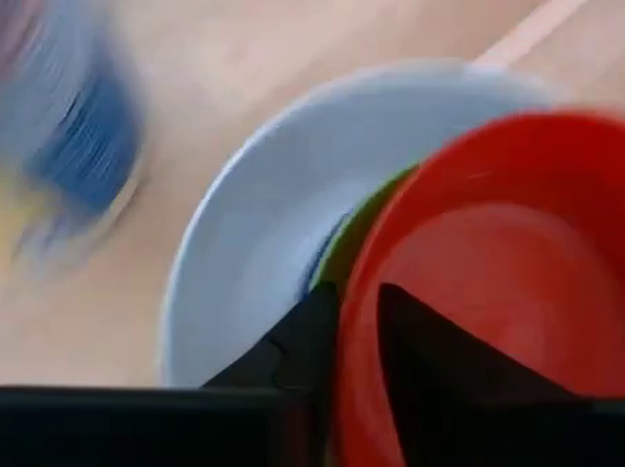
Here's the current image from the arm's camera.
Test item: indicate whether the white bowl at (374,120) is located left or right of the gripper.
Right.
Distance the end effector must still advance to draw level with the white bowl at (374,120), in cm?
Approximately 9.2 centimetres.
